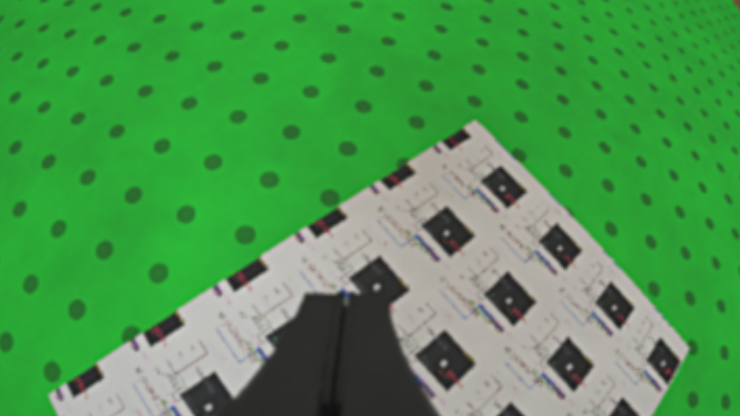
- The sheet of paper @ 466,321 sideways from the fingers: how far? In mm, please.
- Right: 46 mm.
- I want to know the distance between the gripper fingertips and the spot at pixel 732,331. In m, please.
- Roughly 0.302 m.
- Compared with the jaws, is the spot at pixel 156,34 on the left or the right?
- Left.
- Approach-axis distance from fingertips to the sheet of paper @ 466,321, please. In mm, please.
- Roughly 94 mm.
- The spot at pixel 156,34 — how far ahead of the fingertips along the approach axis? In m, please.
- Roughly 0.229 m.
